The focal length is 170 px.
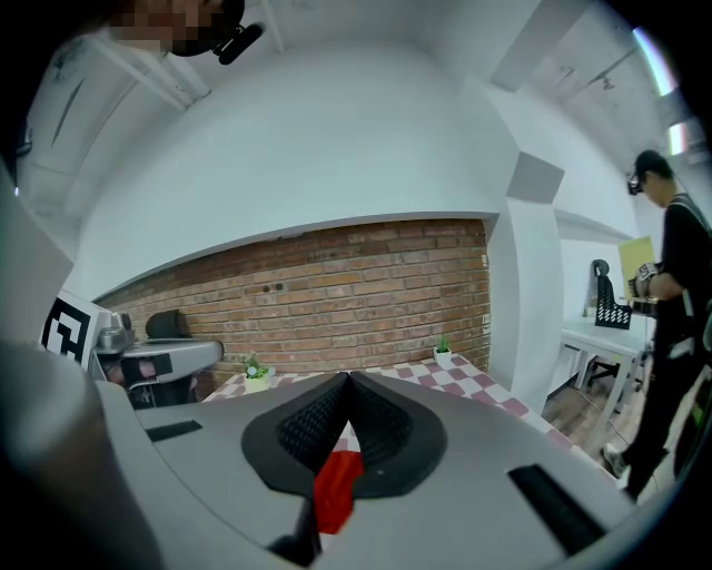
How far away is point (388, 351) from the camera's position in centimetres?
77.6

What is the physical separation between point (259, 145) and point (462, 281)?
1.190m

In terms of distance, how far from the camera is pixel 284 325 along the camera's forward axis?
77.9 centimetres

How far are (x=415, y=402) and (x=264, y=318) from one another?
0.858 metres

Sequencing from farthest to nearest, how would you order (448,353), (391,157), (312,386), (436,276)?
(436,276) → (448,353) → (391,157) → (312,386)

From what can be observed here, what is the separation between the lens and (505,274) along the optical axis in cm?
62.7

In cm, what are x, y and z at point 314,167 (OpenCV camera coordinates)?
(-15.5, -51.1, 59.5)

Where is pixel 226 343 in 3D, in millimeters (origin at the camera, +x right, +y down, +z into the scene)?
(-703, 295, 792)

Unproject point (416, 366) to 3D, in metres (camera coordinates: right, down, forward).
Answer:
(0.305, 0.356, 0.719)

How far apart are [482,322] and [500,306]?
126mm

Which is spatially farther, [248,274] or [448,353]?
[248,274]

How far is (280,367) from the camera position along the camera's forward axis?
0.792 metres

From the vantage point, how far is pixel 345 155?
59.0 centimetres

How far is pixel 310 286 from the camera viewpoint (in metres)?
0.766

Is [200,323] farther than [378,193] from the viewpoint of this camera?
Yes

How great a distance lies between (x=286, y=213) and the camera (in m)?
0.608

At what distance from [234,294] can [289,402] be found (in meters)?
0.920

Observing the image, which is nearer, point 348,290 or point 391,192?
point 391,192

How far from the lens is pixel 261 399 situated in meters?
0.067

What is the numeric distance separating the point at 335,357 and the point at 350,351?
8.4cm

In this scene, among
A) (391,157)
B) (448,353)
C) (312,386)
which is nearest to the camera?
(312,386)

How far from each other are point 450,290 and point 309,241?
0.714 m

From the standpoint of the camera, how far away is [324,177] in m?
0.598
